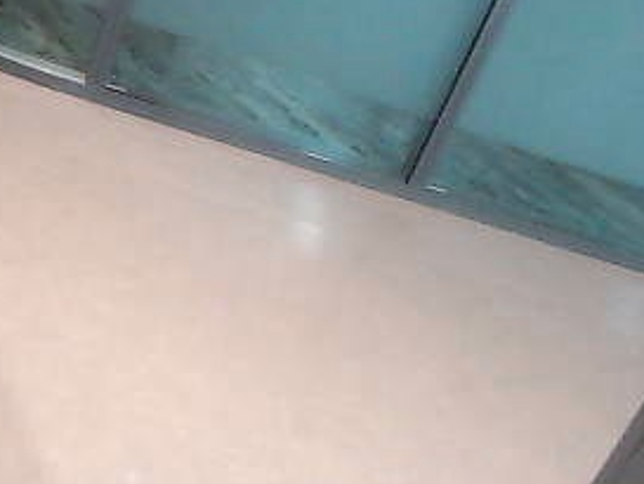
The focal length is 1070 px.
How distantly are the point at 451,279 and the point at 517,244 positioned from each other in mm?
442

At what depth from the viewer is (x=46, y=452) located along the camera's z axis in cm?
159.8

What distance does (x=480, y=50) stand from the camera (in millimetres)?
2873

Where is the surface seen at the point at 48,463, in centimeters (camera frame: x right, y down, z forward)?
(-40.0, 32.3, 157.7)

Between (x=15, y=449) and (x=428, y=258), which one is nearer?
(x=15, y=449)

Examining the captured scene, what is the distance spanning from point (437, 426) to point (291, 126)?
110.1cm

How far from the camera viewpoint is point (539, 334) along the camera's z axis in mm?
2605

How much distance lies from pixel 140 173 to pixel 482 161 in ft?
3.43

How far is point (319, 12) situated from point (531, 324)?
0.95 meters

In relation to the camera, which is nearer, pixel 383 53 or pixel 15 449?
pixel 15 449

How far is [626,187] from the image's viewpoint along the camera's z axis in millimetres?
3155

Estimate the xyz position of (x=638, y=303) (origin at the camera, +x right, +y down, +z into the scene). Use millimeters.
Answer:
(856, 162, 3014)

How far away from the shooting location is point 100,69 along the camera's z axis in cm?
277.6

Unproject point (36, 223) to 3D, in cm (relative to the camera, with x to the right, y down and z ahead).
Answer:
(-57.2, -3.7, 211.8)

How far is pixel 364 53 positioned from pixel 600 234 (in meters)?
0.94

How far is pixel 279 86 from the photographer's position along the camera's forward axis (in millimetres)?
2859

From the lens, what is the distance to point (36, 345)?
1793 millimetres

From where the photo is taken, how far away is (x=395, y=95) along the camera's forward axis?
291.0cm

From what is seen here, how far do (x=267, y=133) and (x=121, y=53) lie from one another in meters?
0.46

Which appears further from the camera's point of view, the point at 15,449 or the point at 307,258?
the point at 307,258

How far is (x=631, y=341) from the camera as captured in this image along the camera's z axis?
278.3 centimetres
